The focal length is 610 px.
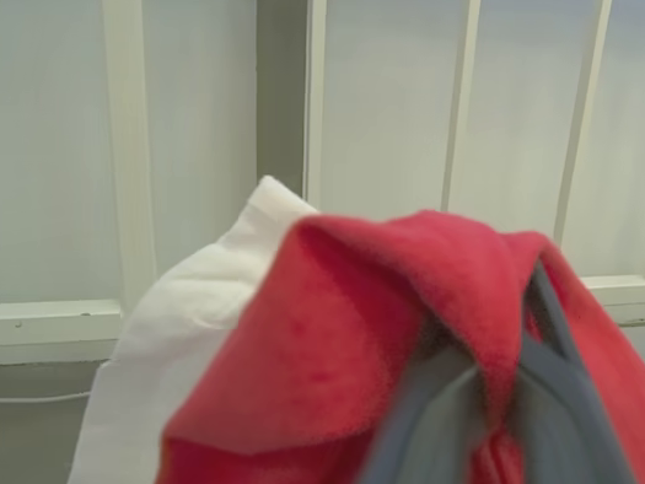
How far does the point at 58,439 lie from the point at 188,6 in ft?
2.068

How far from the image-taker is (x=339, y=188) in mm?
1071

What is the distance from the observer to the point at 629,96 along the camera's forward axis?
964 mm

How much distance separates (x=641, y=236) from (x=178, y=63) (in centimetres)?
85.2

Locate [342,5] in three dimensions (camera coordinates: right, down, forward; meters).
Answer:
(0.030, -0.374, 0.955)

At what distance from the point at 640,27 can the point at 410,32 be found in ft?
1.291

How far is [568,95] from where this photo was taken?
1.017 metres

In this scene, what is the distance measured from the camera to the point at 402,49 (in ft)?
3.271

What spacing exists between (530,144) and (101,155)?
2.315 ft

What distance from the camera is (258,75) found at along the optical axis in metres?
0.933

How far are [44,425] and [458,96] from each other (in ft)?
2.329

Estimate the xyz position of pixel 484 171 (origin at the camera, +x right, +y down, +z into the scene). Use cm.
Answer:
(29.0, -12.8, 105.8)

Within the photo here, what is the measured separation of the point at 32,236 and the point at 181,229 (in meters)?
0.210

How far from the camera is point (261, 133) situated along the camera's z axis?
960 millimetres

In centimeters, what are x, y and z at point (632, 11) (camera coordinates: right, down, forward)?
(51.0, -38.9, 90.8)

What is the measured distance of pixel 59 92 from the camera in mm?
974

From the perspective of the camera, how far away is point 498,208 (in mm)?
1084

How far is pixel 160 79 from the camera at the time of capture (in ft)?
3.228
